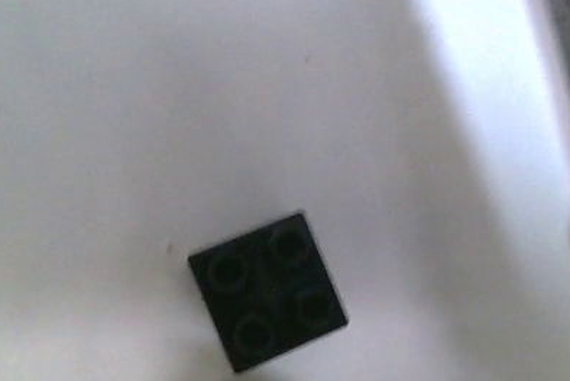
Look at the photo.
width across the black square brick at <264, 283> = 30 mm
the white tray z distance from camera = 156 mm
